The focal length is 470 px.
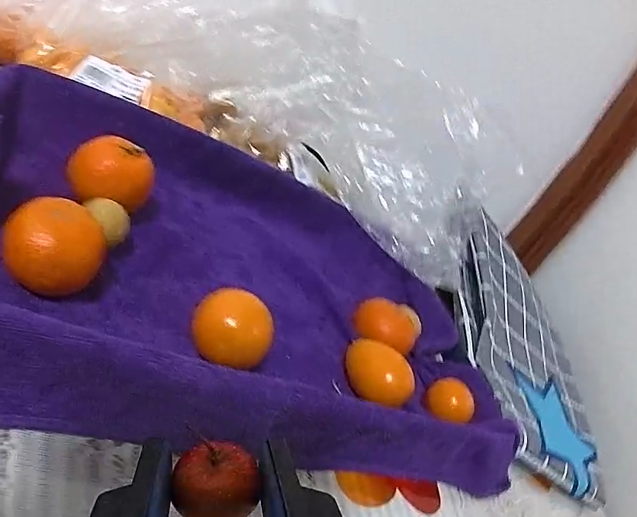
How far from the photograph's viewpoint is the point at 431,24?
501 millimetres

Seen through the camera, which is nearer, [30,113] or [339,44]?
[30,113]

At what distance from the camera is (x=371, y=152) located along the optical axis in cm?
41.6

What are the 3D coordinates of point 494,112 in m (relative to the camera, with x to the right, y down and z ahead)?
(0.254, -0.208, 0.607)

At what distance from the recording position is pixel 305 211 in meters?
0.356

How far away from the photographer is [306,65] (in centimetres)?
41.0

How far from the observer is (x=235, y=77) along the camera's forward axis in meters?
0.397

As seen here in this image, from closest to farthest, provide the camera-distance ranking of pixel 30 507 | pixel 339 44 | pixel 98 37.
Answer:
1. pixel 30 507
2. pixel 98 37
3. pixel 339 44

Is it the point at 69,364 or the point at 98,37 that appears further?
the point at 98,37

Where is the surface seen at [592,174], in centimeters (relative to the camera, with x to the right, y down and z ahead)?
(45.5, -15.2, 66.9)

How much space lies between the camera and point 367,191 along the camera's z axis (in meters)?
0.397

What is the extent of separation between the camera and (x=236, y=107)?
394 mm

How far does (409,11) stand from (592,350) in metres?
0.518

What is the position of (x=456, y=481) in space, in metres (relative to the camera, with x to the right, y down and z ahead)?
(0.088, 0.126, 0.248)

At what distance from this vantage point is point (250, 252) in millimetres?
288

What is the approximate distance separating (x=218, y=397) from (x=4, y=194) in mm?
142

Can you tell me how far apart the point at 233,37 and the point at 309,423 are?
352mm

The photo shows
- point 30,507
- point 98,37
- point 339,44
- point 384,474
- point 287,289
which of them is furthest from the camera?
point 339,44

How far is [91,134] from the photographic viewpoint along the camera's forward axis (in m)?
0.255

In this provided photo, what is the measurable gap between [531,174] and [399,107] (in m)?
0.402

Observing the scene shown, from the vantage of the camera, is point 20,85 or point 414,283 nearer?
point 20,85

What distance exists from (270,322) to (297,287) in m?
0.100

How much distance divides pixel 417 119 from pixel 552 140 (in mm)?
410
